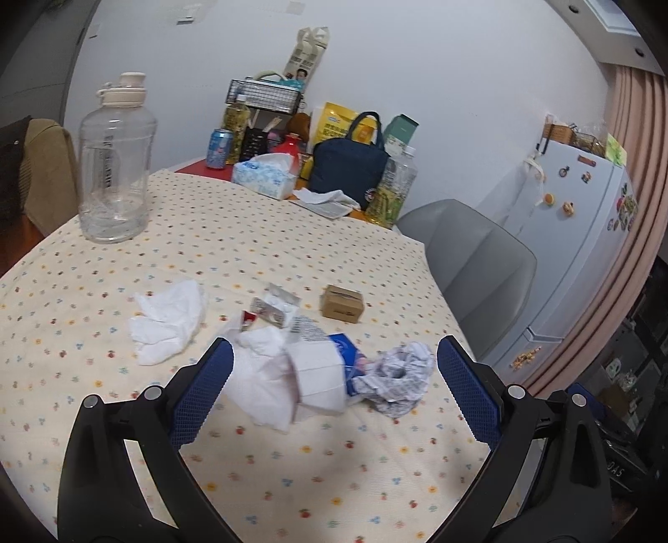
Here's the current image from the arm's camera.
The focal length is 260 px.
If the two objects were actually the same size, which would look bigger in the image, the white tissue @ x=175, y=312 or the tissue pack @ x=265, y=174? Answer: the white tissue
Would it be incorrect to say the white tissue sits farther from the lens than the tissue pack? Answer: yes
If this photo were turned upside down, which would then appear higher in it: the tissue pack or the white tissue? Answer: the white tissue
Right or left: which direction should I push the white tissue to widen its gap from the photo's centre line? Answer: left
